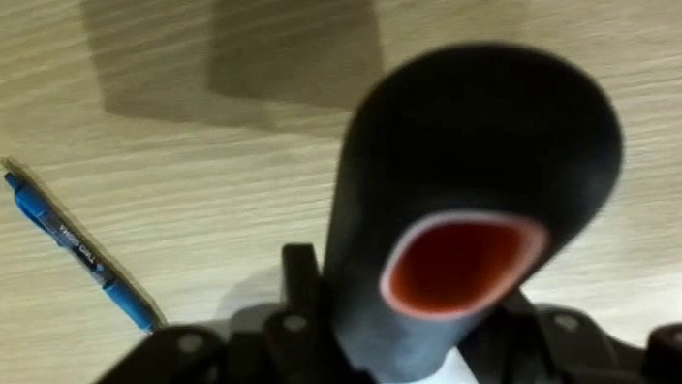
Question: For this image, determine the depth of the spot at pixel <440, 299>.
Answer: 11.6 centimeters

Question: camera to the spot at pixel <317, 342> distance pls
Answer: 12.0 centimeters

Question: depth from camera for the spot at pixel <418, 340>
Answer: 13.0 centimeters

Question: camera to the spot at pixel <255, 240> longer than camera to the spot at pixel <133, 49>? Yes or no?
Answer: Yes

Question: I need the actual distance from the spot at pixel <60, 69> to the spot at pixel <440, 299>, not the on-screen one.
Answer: 30.1 centimeters

